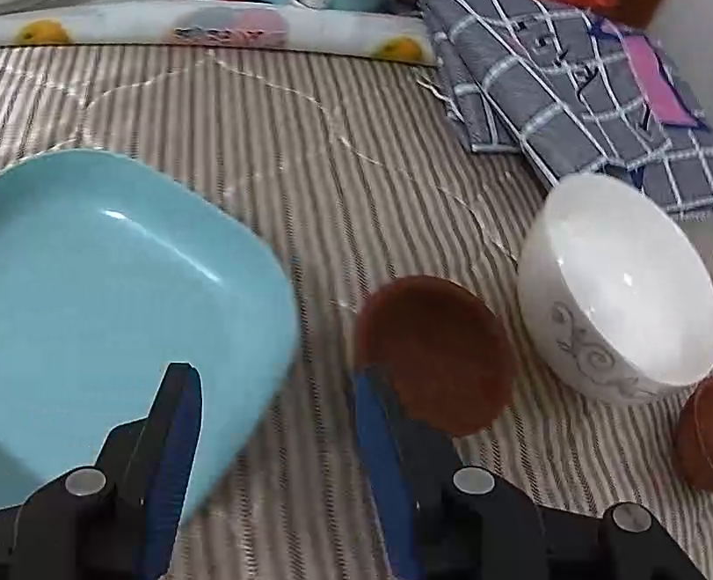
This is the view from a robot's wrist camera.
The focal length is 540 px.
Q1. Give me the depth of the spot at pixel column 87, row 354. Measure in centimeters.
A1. Approximately 19.0 centimeters.

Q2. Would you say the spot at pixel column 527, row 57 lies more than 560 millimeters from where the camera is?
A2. No.

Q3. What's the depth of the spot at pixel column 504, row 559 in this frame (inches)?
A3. Approximately 2.7 inches.

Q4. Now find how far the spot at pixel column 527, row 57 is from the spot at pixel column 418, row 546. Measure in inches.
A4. Approximately 13.6 inches.

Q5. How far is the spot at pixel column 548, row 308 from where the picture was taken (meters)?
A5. Approximately 0.227 meters.

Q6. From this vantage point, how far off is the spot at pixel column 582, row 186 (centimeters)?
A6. Approximately 26.5 centimeters.

